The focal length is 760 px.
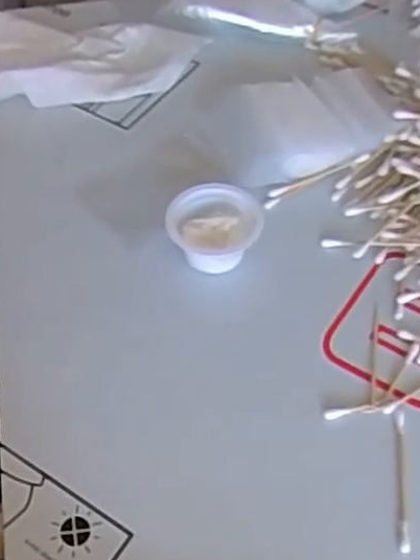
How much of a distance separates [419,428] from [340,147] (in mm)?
190

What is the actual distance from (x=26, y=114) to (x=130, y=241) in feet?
0.45

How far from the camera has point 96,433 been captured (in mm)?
416

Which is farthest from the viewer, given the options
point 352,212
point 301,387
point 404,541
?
point 352,212

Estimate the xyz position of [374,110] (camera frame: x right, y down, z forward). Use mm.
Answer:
(106, -110, 504)

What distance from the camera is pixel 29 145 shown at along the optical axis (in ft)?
1.72

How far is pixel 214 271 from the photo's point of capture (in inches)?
17.39

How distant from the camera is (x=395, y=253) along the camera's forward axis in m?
0.45

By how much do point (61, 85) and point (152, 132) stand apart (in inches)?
2.79

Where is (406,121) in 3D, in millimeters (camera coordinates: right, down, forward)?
(124, -99, 492)

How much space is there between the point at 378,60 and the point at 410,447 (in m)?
0.29

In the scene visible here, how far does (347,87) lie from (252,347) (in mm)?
201

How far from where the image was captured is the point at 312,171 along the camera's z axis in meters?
0.49

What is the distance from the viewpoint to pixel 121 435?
414 millimetres

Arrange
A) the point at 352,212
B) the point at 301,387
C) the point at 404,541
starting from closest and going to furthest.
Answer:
the point at 404,541 < the point at 301,387 < the point at 352,212

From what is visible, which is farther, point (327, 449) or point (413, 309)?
point (413, 309)

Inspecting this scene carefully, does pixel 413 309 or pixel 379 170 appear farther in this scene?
pixel 379 170

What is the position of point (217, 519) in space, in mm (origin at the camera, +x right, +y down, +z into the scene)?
(4, 119, 377)

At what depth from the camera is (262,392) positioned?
0.41m

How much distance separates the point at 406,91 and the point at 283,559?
0.34 meters

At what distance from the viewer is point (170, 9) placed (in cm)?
57.3

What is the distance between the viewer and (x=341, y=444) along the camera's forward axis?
1.259ft

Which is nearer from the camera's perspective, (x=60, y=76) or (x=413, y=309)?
(x=413, y=309)
